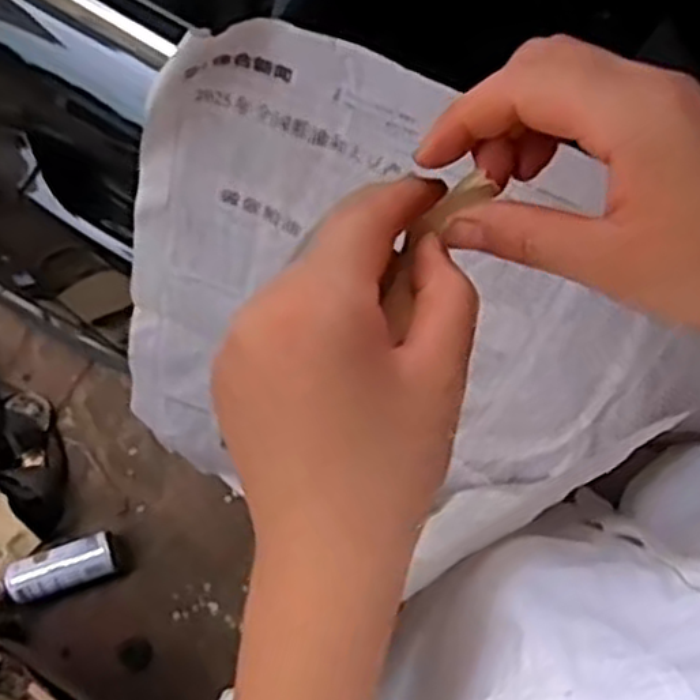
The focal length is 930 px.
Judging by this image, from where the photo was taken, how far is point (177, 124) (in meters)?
0.50

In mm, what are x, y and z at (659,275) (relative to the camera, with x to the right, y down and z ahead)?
(98, -23, 292)

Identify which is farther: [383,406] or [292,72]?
[292,72]

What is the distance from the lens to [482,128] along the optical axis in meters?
0.30

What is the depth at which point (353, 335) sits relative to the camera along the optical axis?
27.6 cm

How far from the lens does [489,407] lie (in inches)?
21.85

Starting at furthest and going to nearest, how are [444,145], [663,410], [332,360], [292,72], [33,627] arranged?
1. [33,627]
2. [663,410]
3. [292,72]
4. [444,145]
5. [332,360]

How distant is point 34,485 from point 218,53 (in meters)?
1.15

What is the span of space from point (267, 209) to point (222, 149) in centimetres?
4.6

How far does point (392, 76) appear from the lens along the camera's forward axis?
0.44 metres

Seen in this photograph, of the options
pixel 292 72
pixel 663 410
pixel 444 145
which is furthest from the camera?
pixel 663 410

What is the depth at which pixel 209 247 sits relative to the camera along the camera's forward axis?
571 millimetres

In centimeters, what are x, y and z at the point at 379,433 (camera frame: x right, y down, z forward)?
(0.9, 2.5, 27.8)

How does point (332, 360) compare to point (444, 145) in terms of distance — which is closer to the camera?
point (332, 360)

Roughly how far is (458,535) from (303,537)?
292mm

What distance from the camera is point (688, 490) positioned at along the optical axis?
0.42 meters

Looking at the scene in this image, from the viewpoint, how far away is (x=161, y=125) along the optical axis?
50.6 centimetres

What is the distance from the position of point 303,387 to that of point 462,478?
1.251 feet

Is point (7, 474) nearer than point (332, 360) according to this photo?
No

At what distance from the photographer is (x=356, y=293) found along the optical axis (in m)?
0.28

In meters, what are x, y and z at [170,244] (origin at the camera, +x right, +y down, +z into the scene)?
(-0.110, -0.065, 0.577)

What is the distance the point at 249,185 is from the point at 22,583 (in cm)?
105.2

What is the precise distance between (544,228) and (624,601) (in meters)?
0.12
